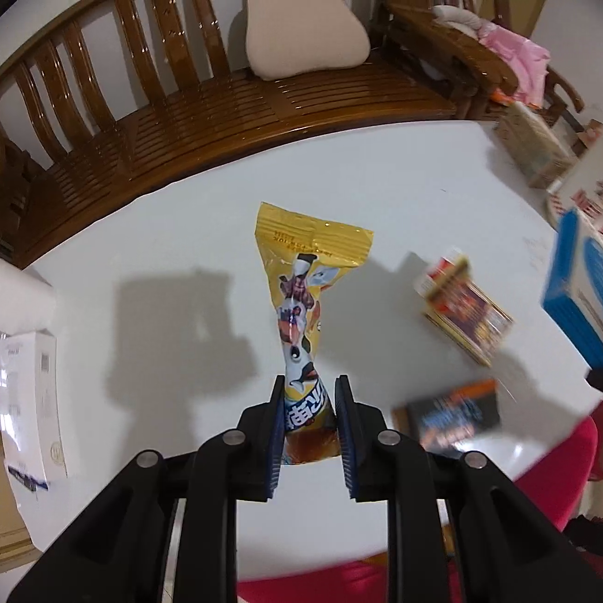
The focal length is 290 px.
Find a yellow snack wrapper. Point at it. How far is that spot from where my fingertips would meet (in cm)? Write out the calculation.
Where the fingertips would meet: pixel (310, 386), depth ≈ 13.1 cm
Yellow snack wrapper: pixel (304, 252), depth ≈ 8.7 cm
Forward = object depth − fingertip depth = 8.7 − 13.1 = -4.4 cm
Right of the fingertips ≈ -0.2 cm
Down from the fingertips ≈ -5.3 cm
Straight-line distance = √(forward² + right² + down²) = √((-4.4)² + (-0.2)² + (-5.3)²) = 6.9 cm
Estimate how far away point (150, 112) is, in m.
0.677
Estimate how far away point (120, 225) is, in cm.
29.6
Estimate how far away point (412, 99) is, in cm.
65.4
